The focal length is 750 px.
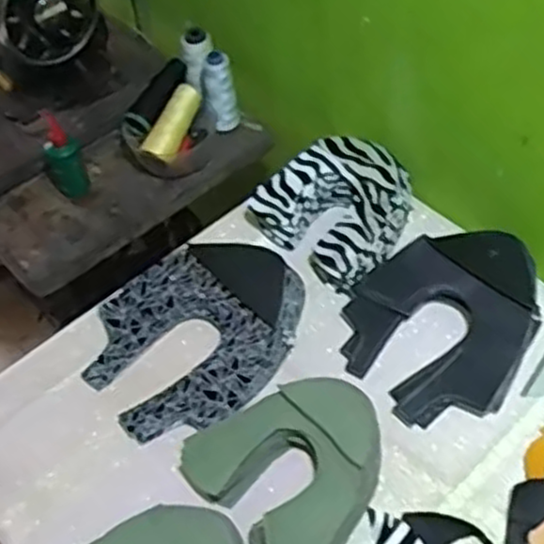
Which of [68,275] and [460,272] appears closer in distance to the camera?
[460,272]

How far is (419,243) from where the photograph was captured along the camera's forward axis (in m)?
0.836

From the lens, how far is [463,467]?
72.6 cm

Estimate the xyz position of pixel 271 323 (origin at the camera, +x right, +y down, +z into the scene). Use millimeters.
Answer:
(0, 54, 781)

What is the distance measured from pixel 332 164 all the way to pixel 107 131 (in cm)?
33.0

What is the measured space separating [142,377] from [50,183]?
0.341m

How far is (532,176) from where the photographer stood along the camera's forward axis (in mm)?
784

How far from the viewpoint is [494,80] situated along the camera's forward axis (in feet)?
2.403

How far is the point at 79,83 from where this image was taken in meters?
1.054

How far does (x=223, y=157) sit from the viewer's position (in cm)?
101.2

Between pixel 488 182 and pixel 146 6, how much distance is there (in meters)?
0.647

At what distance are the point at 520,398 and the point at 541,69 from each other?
1.072 feet

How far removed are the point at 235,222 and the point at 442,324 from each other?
0.288 m

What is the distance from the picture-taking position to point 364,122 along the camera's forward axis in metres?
0.952

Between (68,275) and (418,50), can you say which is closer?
(418,50)

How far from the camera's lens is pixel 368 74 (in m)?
0.888

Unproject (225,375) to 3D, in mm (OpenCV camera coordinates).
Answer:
(-47, 106, 775)

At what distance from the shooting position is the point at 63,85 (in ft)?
3.423

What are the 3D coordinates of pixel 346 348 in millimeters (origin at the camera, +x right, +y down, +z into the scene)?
(81, 82, 808)

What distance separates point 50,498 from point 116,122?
0.512 m
